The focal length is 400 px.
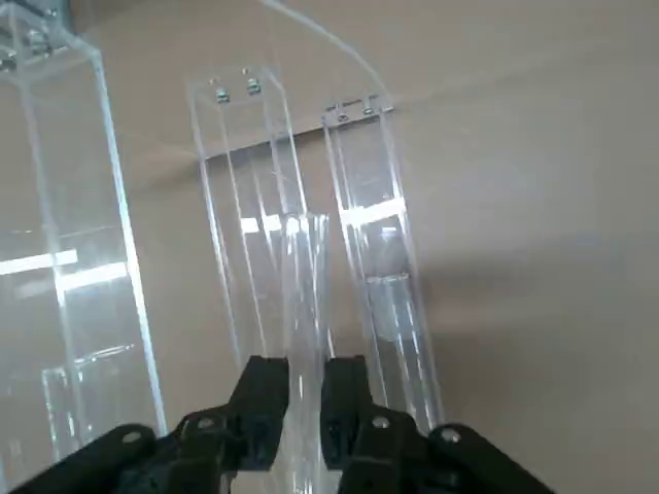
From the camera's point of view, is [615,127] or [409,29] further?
[409,29]

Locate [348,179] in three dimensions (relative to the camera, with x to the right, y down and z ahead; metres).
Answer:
(0.012, -0.054, 0.301)

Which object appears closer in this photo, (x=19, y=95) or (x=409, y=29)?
(x=409, y=29)

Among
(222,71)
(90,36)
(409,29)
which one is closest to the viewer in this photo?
(409,29)

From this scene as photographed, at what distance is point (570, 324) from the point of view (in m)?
0.27

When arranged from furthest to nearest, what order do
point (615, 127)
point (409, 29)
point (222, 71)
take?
point (222, 71) > point (409, 29) > point (615, 127)

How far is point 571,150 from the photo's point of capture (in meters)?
0.27

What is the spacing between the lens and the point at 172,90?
1.101ft

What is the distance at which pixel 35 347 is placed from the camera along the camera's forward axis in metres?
0.38

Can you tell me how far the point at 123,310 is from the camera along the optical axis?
0.35 metres

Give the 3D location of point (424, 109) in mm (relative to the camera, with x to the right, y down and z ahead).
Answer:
(67, -103, 288)

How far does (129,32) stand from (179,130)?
0.10 m

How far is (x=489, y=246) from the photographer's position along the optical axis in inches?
11.00

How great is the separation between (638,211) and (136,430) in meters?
0.30

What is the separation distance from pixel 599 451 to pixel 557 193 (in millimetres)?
176

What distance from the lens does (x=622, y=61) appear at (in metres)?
0.26

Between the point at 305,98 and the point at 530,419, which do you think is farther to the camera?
the point at 305,98

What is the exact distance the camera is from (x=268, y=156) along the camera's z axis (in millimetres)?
315

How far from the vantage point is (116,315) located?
1.161 ft

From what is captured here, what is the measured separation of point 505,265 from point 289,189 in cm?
16.8

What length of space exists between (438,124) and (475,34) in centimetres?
6.6

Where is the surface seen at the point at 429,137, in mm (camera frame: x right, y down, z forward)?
(70, -82, 287)

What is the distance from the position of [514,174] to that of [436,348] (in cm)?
13.5
